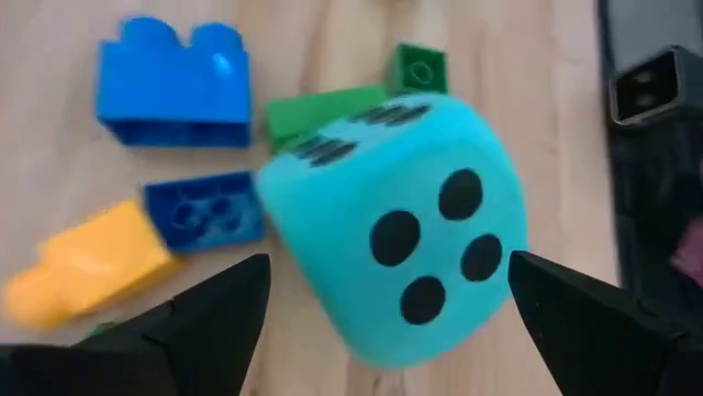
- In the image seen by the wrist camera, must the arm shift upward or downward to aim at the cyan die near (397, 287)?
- down
